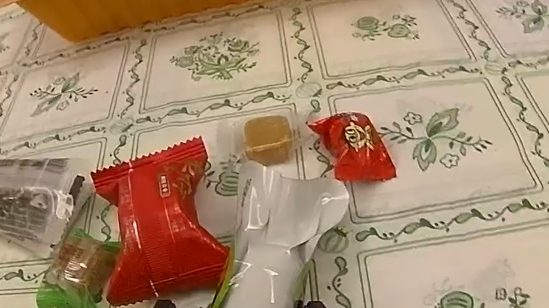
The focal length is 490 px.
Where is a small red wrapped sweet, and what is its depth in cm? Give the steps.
Location: (354, 145)
Edge pixels: (336, 113), (370, 182)
Size in pixels = √((370 − 336)² + (182 − 113)²) = 77 px
Physical size ≈ 3.2 cm
Distance = focal length × physical size ÷ size in pixels = 490 × 3.2 ÷ 77 = 20.4 cm
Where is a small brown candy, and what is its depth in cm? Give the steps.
Location: (267, 137)
Edge pixels: (243, 140), (296, 140)
Size in pixels = 296 − 243 = 53 px
Physical size ≈ 2.4 cm
Distance = focal length × physical size ÷ size in pixels = 490 × 2.4 ÷ 53 = 22.2 cm
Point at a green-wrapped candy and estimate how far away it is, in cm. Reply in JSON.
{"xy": [75, 270], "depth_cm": 18.9}
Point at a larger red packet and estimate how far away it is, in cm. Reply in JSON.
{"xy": [164, 231], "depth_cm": 17.5}
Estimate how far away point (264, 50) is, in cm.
26.8
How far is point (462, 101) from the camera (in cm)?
21.4
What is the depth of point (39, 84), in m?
0.306
